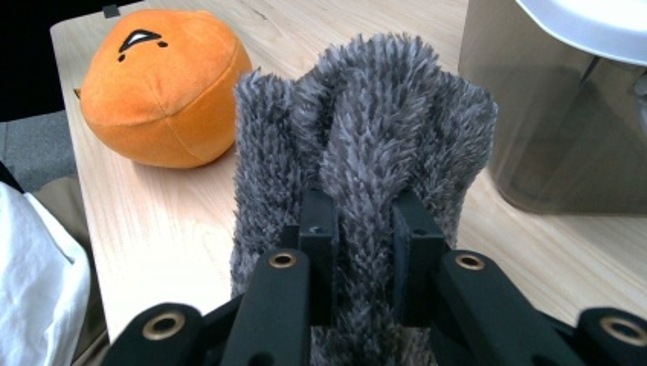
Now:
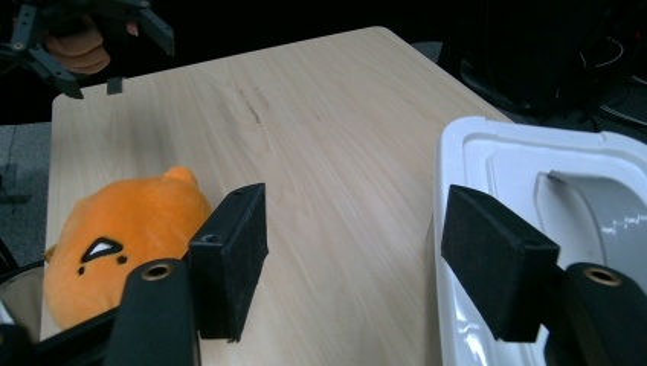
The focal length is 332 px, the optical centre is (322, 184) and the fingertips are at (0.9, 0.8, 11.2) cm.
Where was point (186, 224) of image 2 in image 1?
[221, 31]
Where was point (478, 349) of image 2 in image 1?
out of view
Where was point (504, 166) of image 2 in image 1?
out of view
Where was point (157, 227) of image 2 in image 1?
[193, 28]
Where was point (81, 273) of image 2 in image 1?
[122, 59]
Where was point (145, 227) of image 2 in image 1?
[181, 26]
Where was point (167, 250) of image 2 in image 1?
[206, 42]
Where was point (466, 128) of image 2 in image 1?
out of view
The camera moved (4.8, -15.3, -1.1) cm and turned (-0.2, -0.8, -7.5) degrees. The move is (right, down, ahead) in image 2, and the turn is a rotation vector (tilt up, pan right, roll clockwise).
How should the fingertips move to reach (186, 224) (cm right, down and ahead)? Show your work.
Match in image 1: (221, 31)
Lens distortion: small
Without the rotation = (221, 31) rotated by (0.2, 0.8, 7.5) degrees = (247, 19)
Shift in y = 19 − 224 = -205 px
Pixels from centre = 19 − 184 = -165 px
Depth = (focal length × move down − pixels from centre × move ahead) / shift = (332 × (-15.3) − (-165) × (-1.1)) / (-205) = (-5079.6 − 181.5) / (-205) = -5261.1 / (-205) = 25.7 cm
Right of the camera = (x − centre x) × depth / focal length = (186 − 322) × 25.7 / 332 = -10.5 cm
Down from the camera = (y − centre y) × depth / focal length = (224 − 184) × 25.7 / 332 = 3.1 cm
Offset = (right, down, depth) − fingertips = (-10.5, 3.1, 25.7) − (0.9, 0.8, 11.2) = (-11.4, 2.3, 14.5) cm
Would closing now pinch that exact spot? no
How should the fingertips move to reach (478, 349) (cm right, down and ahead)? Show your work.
Match in image 1: out of view, so can't triangulate
Depth by eye ≈ 15.7 cm
Right of the camera = (x − centre x) × depth / focal length = (478 − 322) × 15.7 / 332 = 7.4 cm
Down from the camera = (y − centre y) × depth / focal length = (349 − 184) × 15.7 / 332 = 7.8 cm
Offset = (right, down, depth) − fingertips = (7.4, 7.8, 15.7) − (0.9, 0.8, 11.2) = (6.5, 7.0, 4.5) cm
Would closing now pinch that exact spot? no
